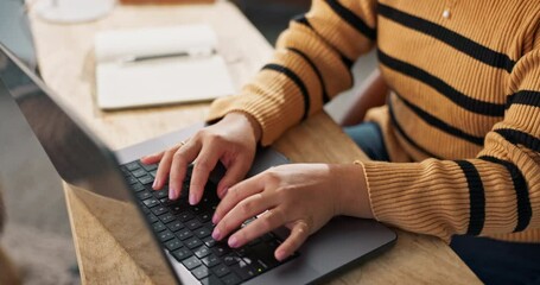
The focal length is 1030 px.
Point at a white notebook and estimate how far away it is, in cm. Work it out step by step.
Location: (159, 67)
Edge pixels: (96, 69), (226, 64)
Apparent size = sqrt((226 - 96)^2 + (69 - 64)^2) = 130 px
True size: about 15.5 cm
Depth = focal length * true size / apparent size = 1030 * 15.5 / 130 = 122.8 cm
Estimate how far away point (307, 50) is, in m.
1.175
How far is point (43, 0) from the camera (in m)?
1.378
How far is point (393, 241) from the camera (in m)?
0.950
